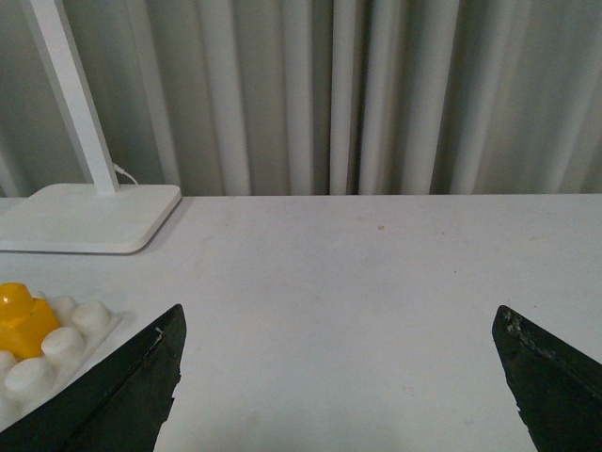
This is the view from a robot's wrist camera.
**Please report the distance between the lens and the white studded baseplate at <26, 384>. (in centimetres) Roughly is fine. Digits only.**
26

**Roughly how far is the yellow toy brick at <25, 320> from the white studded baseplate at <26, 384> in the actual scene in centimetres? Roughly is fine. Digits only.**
5

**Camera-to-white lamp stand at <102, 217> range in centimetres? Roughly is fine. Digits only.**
50

